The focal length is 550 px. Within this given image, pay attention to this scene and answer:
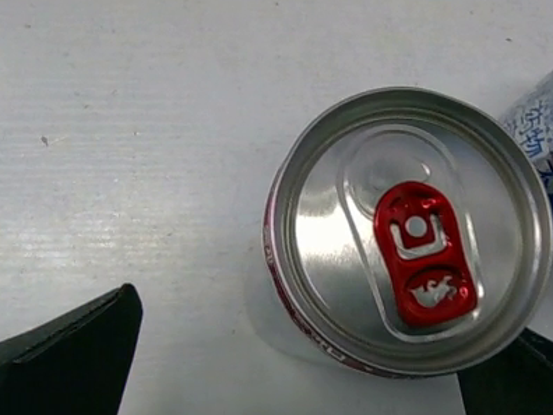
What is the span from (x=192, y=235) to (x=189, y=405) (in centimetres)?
6.7

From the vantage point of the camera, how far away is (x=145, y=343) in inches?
8.36

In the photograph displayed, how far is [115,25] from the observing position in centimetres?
24.2

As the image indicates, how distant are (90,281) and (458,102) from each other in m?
0.165

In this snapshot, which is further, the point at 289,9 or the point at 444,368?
the point at 289,9

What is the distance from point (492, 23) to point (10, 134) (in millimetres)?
220

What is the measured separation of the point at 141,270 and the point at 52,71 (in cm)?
9.1

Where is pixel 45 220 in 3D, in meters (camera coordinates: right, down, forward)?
(-0.090, 0.005, 0.221)

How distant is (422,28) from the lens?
0.255 metres

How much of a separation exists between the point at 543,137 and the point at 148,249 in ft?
0.491

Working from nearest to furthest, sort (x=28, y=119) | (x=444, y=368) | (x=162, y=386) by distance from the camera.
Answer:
1. (x=444, y=368)
2. (x=162, y=386)
3. (x=28, y=119)

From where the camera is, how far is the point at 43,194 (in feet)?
0.731

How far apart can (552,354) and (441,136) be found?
0.146 ft

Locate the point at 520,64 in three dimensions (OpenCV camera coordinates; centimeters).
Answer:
(11.6, -6.8, 25.6)

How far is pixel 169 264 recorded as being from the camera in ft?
0.723

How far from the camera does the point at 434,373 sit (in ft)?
0.289

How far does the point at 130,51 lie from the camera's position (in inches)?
9.47

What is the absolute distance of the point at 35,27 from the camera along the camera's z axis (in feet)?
0.785

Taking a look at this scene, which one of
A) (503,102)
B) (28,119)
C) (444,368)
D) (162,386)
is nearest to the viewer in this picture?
(444,368)

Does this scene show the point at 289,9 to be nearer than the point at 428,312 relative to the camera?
No

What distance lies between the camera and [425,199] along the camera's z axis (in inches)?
3.77

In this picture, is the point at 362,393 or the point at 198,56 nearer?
the point at 362,393

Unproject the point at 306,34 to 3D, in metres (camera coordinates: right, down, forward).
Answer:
(0.014, -0.077, 0.249)
